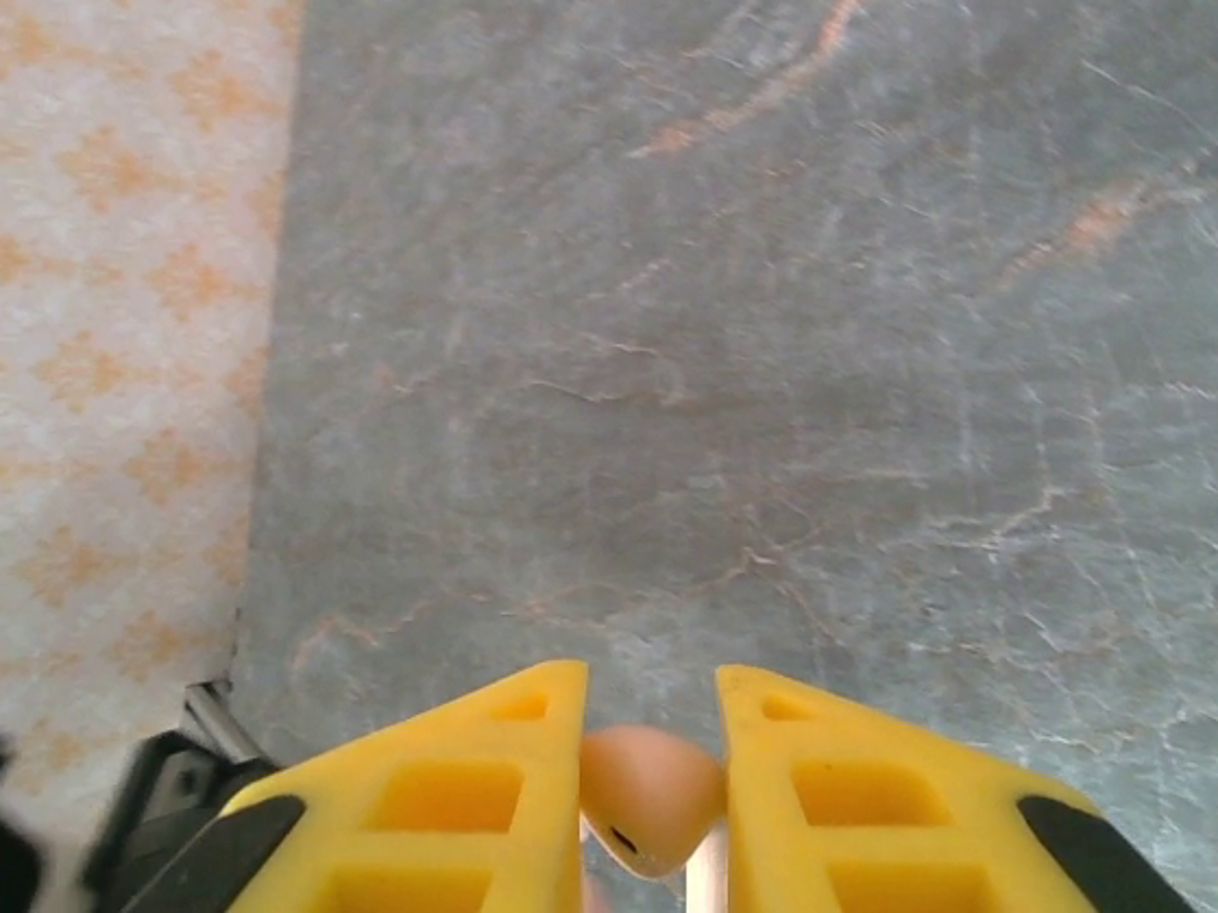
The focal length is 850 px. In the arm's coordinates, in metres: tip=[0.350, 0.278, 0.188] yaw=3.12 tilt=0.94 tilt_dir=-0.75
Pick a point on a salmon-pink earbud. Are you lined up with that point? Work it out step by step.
Salmon-pink earbud: pixel (650, 794)
Where the gripper would land if lowered vertically: (661, 703)
Offset right in the picture ≈ 0.004 m
Offset up in the picture ≈ -0.007 m
Picture right, in the arm's axes = (cos(yaw), sin(yaw)) = (cos(3.12), sin(3.12)) = (-1.000, 0.022)
Picture up, in the arm's axes = (-sin(yaw), cos(yaw)) = (-0.022, -1.000)
Move = offset right × picture right + offset up × picture up = 0.004 × (-1.000, 0.022) + (-0.007) × (-0.022, -1.000) = (-0.004, 0.007) m
Target = tip + move = (0.350, 0.278) + (-0.004, 0.007) = (0.346, 0.285) m
Distance to move = √((-0.004)² + 0.007²) = 0.008 m
Lined up (within 0.02 m)? 0.008 < 0.02, so yes
